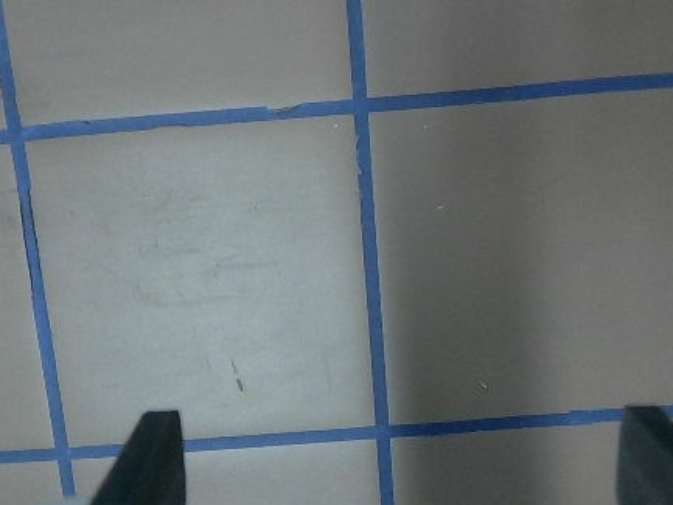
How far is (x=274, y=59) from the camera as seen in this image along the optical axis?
1.602 feet

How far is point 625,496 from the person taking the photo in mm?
141

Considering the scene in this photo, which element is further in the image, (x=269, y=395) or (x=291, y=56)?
(x=269, y=395)

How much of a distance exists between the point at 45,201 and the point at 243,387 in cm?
19.2

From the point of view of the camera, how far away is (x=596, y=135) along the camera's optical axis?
492 mm

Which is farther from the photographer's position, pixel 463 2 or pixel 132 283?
pixel 132 283

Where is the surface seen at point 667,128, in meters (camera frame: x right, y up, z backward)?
(0.225, 0.085, -0.490)

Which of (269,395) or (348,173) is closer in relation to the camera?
(348,173)

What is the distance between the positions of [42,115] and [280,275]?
196 mm

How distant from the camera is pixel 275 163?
50.1 cm

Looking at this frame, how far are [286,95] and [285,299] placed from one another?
0.467 feet

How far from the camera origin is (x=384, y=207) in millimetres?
505

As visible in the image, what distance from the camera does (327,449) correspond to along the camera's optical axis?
0.54 meters

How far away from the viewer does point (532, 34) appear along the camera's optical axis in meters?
0.48

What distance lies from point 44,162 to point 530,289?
1.153 feet

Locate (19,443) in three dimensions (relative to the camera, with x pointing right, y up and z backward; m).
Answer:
(-0.236, -0.143, -0.546)

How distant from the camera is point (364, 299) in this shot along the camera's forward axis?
518 mm

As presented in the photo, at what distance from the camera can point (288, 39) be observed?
0.48 metres

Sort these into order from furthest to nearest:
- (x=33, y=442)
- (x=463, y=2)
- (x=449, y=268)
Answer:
(x=33, y=442), (x=449, y=268), (x=463, y=2)

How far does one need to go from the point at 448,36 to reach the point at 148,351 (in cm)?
30.6

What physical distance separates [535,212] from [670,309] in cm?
12.2

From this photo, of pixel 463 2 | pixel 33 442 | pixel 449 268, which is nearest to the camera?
pixel 463 2

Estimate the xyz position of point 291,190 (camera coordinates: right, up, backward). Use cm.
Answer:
(-3.1, 4.3, -50.5)
